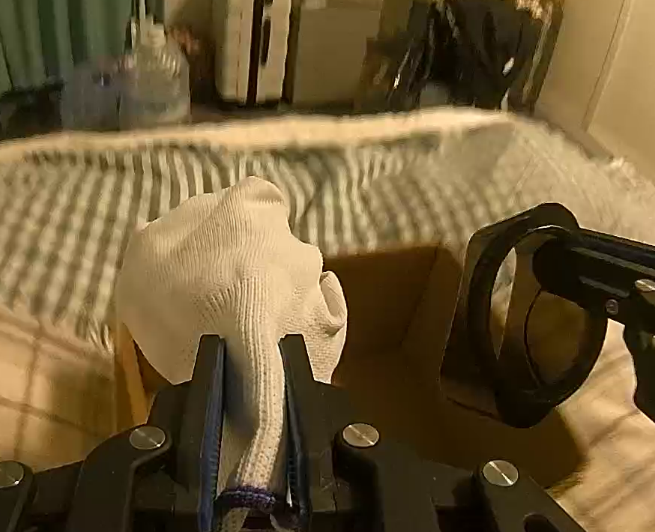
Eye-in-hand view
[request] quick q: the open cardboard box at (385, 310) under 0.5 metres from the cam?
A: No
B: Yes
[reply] B
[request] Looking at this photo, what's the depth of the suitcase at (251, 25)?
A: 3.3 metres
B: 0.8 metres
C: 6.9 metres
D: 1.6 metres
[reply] D
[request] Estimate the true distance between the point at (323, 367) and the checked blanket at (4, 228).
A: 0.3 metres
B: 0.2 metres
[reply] A
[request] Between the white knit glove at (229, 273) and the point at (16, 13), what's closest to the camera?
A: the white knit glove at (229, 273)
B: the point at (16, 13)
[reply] A
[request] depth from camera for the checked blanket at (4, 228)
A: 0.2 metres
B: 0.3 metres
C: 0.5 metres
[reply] B
